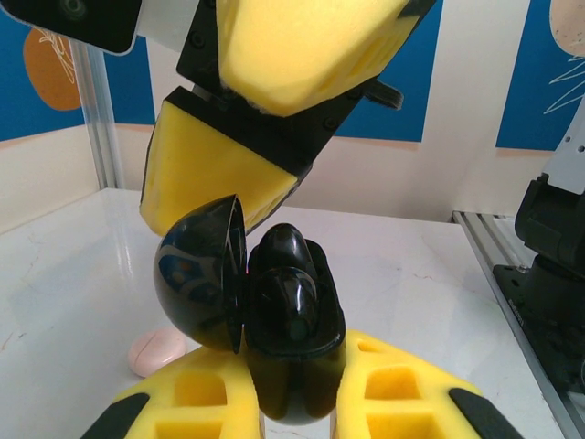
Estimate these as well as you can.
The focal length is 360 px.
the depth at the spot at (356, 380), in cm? 6.5 cm
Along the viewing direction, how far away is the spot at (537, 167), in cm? 61.7 cm
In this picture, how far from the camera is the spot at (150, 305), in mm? 397 mm
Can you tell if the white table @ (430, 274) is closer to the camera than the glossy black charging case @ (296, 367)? No
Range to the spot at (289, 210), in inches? 26.0 in
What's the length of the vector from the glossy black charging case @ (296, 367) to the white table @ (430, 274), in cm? 44.2 cm
